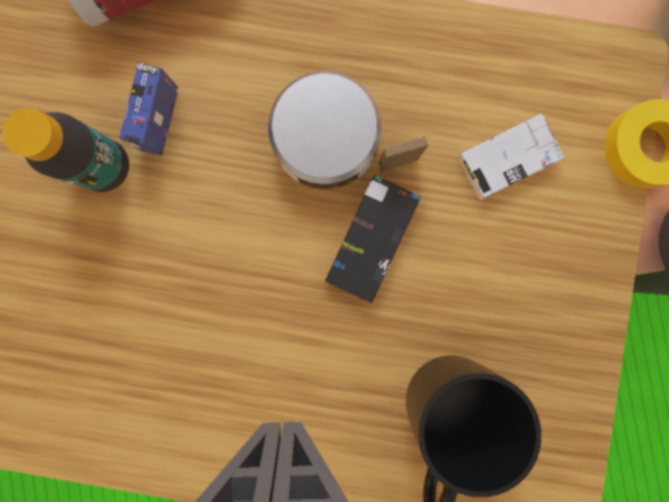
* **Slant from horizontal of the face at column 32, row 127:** 0 deg
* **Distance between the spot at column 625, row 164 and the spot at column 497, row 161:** 96 mm
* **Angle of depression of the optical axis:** 88 deg
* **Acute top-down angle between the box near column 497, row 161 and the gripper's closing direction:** 26 deg
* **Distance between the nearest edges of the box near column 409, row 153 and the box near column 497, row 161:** 32 mm
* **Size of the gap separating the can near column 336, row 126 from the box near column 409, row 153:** 5 mm
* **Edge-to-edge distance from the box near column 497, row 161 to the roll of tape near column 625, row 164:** 38 mm
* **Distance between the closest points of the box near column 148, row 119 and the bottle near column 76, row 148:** 11 mm
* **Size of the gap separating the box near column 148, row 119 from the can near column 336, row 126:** 82 mm
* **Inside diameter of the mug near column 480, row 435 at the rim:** 71 mm
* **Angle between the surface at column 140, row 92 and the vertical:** 90 deg
